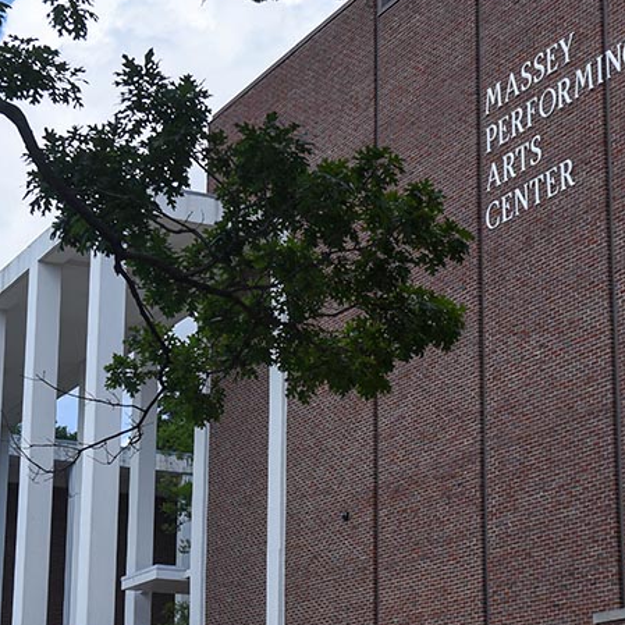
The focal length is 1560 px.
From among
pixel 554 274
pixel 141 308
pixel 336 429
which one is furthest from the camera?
pixel 336 429

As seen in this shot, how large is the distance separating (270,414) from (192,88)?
47.9 ft

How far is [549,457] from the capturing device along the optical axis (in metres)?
19.8

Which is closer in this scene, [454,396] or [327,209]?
[327,209]

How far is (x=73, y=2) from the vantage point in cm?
1246

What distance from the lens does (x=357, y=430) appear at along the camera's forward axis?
77.9 ft

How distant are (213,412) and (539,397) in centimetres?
844

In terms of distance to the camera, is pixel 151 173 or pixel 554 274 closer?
pixel 151 173

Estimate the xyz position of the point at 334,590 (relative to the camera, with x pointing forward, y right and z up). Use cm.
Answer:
(2354, 34, -423)

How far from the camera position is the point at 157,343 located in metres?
12.6

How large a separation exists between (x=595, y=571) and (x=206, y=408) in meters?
7.85

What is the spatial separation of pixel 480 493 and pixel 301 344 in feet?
31.4

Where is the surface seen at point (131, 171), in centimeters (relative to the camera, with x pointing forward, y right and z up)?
(1211, -139, 108)

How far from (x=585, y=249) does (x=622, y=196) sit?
34.7 inches

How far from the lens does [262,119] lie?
2817 centimetres

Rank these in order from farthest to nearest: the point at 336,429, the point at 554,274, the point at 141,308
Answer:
1. the point at 336,429
2. the point at 554,274
3. the point at 141,308

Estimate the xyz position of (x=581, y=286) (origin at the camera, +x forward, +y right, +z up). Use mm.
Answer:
(19893, 3441, 341)

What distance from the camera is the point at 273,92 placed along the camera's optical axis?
91.8 ft

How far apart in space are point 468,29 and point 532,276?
14.3ft

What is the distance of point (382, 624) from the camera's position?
2223cm

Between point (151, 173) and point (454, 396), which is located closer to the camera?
point (151, 173)

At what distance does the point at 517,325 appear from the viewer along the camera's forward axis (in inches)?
820

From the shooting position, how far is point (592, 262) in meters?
19.8
